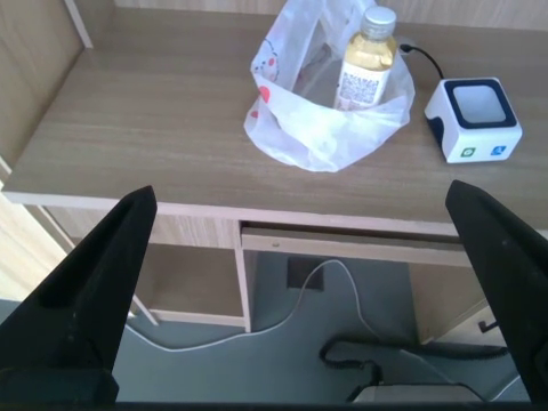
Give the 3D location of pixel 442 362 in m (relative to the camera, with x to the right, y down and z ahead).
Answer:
(0.464, 0.436, 1.056)

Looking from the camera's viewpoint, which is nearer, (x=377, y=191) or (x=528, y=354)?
(x=528, y=354)

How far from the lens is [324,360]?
3.403ft

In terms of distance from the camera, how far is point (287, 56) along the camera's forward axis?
571 mm

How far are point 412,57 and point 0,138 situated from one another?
67.8cm

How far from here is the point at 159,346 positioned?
1.058m

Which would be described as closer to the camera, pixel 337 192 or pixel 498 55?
pixel 337 192

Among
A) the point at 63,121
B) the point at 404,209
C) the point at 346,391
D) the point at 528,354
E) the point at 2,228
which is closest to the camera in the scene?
the point at 528,354

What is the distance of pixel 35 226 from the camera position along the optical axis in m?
0.645

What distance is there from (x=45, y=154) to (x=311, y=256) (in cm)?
86.4

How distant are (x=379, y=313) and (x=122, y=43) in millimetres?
958

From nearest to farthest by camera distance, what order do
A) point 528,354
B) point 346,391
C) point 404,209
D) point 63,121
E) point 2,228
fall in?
point 528,354, point 404,209, point 63,121, point 2,228, point 346,391

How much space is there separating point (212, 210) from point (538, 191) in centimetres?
44.6

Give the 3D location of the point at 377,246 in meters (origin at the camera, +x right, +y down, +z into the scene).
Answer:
(0.154, 0.062, 0.578)

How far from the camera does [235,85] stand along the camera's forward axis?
0.630 m

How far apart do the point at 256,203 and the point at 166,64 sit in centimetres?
33.2

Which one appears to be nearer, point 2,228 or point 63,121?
point 63,121

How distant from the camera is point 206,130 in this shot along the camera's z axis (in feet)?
1.856

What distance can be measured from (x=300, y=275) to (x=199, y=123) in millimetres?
731

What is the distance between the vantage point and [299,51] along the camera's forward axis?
22.74 inches

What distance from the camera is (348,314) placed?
3.690ft

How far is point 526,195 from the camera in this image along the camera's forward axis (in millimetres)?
526

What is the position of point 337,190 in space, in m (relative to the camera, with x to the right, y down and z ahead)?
(0.084, -0.020, 0.515)
